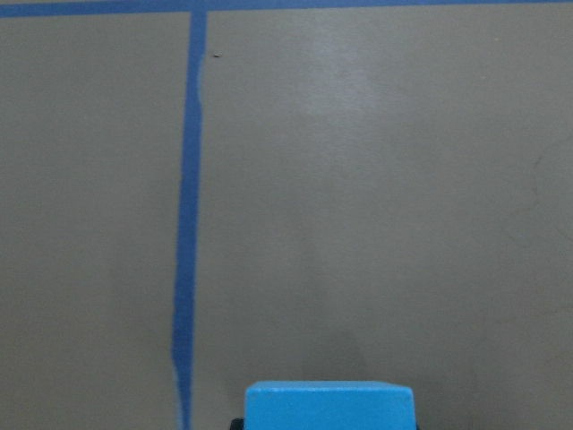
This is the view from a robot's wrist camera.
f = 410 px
Looking through the camera, the spot at (x=362, y=138) is about 230 mm away.
Measured from the camera, the spot at (x=210, y=309) is 203 mm away.
Measured from the camera, the spot at (x=455, y=367) is 190 mm away.
